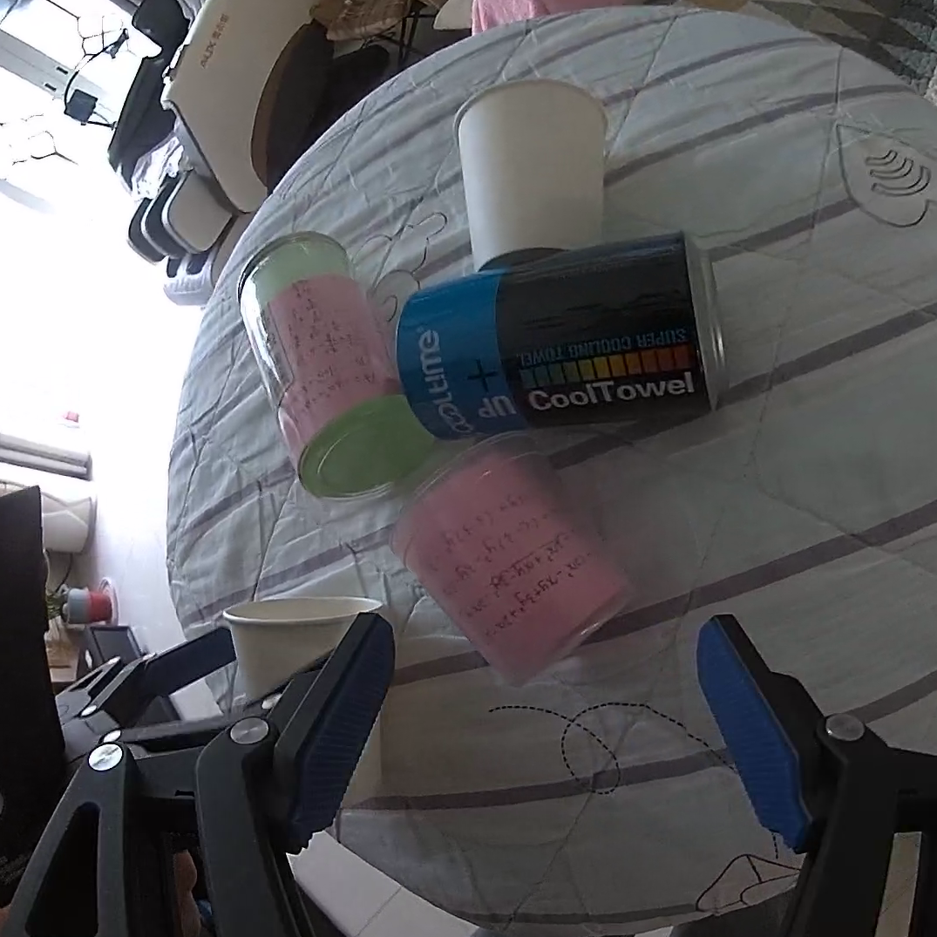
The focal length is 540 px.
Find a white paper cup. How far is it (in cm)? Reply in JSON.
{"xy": [531, 139], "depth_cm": 18.8}
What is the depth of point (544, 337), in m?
0.165
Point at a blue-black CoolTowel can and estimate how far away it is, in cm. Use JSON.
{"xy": [607, 332], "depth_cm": 15.8}
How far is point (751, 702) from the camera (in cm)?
8.4
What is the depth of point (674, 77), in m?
0.227
